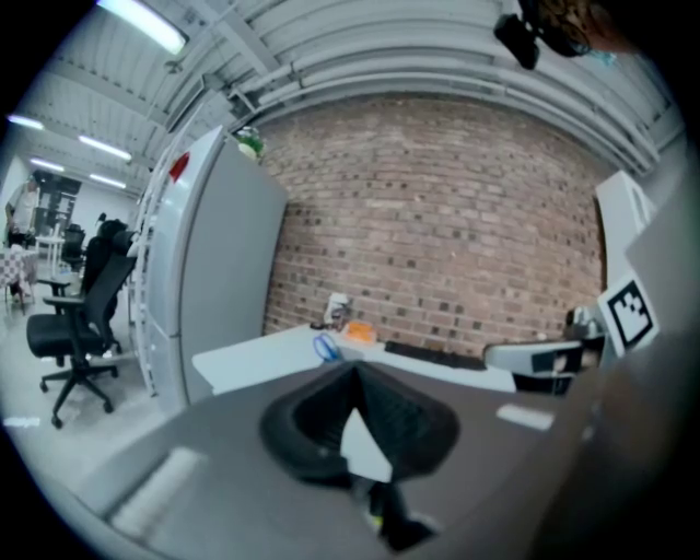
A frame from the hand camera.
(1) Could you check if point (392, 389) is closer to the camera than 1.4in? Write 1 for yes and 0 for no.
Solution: 0
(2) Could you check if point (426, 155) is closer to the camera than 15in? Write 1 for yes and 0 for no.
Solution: 0
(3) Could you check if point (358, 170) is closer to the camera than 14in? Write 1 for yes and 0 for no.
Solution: 0
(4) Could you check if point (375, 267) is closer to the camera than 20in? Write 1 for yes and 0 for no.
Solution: 0
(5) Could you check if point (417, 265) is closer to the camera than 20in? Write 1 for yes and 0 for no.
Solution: 0
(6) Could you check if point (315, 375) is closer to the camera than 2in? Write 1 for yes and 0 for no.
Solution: 0
